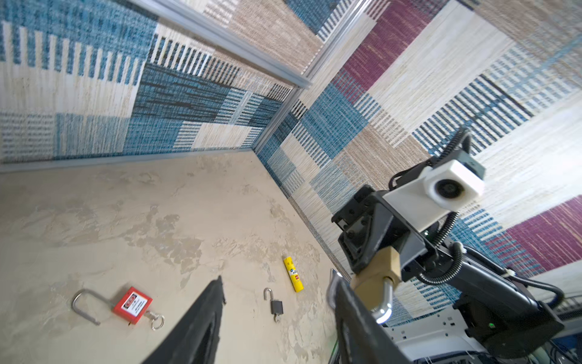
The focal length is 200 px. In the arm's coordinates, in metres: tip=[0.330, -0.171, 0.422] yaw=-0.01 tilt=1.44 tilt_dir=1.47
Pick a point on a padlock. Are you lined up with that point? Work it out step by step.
Padlock: pixel (377, 271)
Spot straight below the gripper: below the picture
Offset right in the picture ≈ 0.087 m
Offset up in the picture ≈ 0.037 m
Picture right, in the arm's axes = (cos(yaw), sin(yaw)) = (cos(-0.01), sin(-0.01)) = (1.000, -0.010)
Picture up, in the arm's axes = (-sin(yaw), cos(yaw)) = (0.010, 1.000)
Move = offset right × picture right + offset up × picture up = 0.087 × (1.000, -0.010) + 0.037 × (0.010, 1.000) = (0.087, 0.036) m
New position = tip + move = (0.330, -0.171) + (0.087, 0.036) = (0.417, -0.135) m
Length of the move = √(0.087² + 0.036²) = 0.094 m
Lined up (within 0.02 m)? 0.094 ≥ 0.02, so no
